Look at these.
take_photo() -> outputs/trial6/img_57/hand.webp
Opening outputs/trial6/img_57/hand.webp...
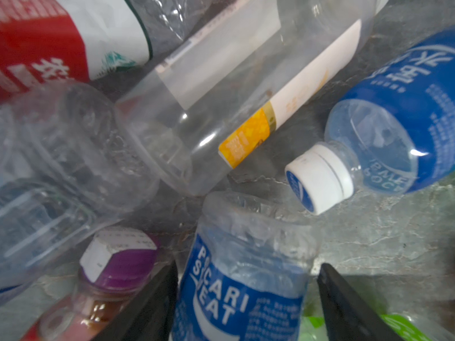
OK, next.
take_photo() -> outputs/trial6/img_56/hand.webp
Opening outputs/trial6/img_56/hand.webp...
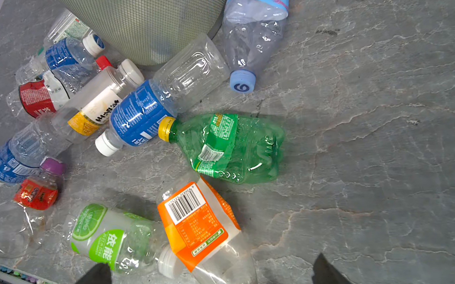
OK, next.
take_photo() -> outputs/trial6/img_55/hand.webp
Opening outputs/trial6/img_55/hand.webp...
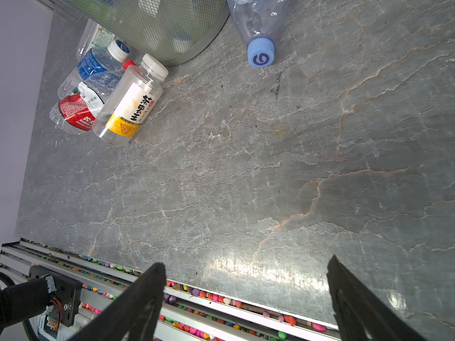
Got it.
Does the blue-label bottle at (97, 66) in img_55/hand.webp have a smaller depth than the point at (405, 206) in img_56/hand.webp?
No
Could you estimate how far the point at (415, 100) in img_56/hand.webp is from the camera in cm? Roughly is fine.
27
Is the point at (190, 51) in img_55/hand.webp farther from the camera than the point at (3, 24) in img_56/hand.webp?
No
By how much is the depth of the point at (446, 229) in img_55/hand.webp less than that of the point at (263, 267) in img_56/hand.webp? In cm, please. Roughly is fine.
12
